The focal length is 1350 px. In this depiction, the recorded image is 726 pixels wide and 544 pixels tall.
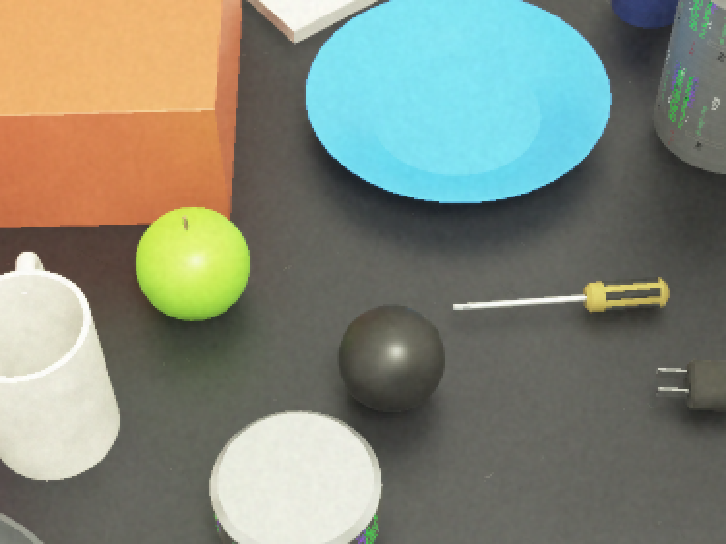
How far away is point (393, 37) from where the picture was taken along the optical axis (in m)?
0.894

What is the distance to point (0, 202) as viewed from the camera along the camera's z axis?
79.5 centimetres

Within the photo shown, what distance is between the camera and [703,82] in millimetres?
781

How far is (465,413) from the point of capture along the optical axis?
724mm

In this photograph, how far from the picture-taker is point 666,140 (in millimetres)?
834

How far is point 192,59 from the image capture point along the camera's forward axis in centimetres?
76.6

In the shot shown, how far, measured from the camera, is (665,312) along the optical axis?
76.5 centimetres

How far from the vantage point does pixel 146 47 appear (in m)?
0.773
